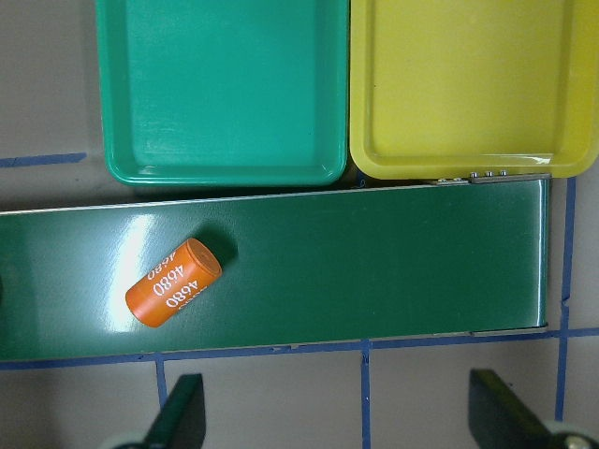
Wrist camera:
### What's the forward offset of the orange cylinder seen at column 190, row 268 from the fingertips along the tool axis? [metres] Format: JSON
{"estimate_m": 0.238}

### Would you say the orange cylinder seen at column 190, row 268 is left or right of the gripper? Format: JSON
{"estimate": "left"}

